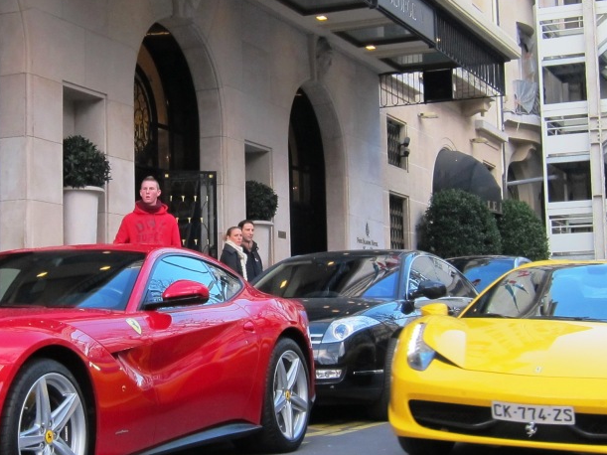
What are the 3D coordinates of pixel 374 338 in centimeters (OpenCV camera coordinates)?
(58, 91, 950)

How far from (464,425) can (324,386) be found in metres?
2.75

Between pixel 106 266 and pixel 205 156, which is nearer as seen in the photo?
pixel 106 266

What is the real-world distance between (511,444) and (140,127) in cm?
1350

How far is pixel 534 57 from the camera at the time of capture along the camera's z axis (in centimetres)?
4653

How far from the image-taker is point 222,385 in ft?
22.9

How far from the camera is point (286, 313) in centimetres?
800

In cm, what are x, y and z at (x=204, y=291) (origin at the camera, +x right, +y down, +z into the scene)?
(-57, 37, 648)

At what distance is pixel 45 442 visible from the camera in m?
5.44

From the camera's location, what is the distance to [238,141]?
20.0 metres

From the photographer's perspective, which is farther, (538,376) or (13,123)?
(13,123)

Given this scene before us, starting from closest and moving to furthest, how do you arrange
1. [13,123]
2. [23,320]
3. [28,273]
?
[23,320] < [28,273] < [13,123]

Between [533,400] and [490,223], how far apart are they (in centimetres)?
2284

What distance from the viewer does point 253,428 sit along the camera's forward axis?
7397mm

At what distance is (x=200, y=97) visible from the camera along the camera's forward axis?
19592 mm

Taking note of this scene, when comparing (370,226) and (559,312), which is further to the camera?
(370,226)

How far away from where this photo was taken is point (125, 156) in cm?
1649

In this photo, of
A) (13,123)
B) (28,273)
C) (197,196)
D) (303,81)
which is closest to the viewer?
(28,273)

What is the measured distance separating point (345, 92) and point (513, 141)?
20551 millimetres

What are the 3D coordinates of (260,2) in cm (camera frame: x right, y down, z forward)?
(-78, -409, 2070)

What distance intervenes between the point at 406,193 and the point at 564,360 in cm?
2193

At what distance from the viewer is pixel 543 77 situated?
47427mm

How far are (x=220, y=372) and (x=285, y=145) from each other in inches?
602
